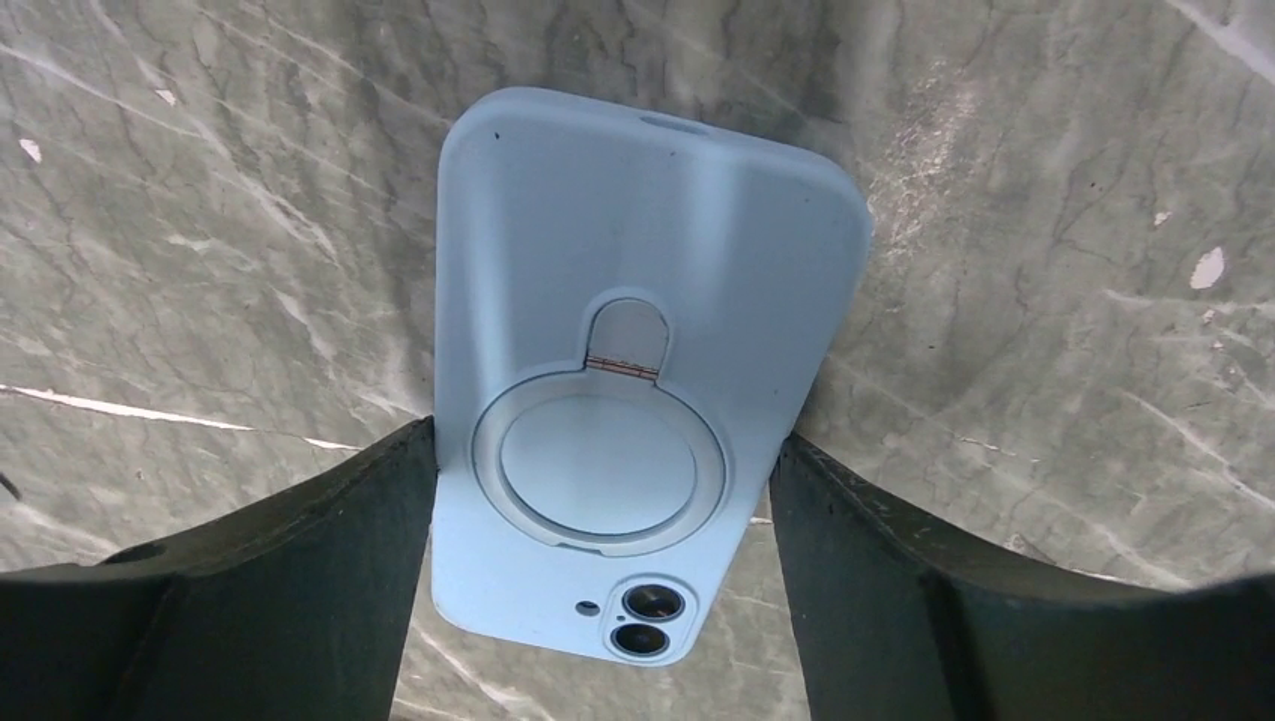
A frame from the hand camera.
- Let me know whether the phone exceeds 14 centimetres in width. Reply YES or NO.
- NO
